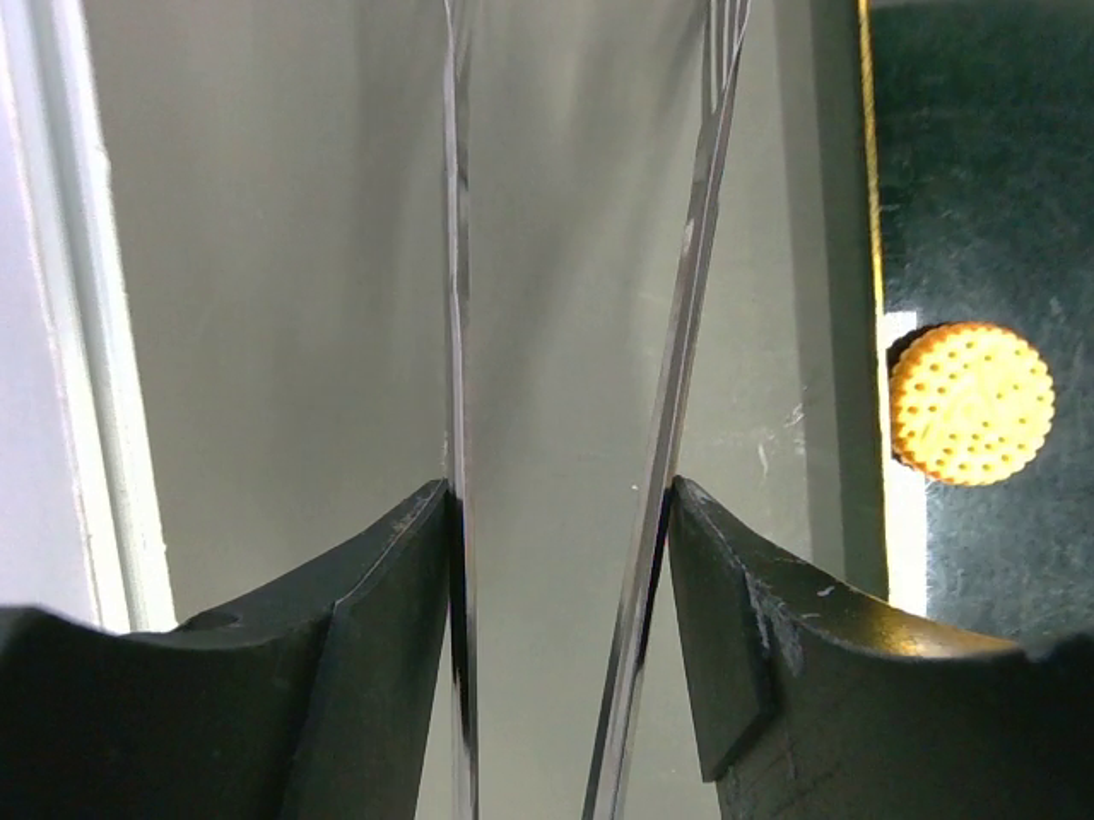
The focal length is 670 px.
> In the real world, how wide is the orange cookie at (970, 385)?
1.9 inches.
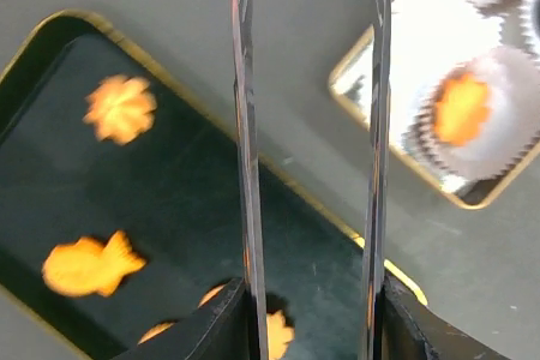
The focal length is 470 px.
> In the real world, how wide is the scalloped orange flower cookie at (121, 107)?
1.7 inches.
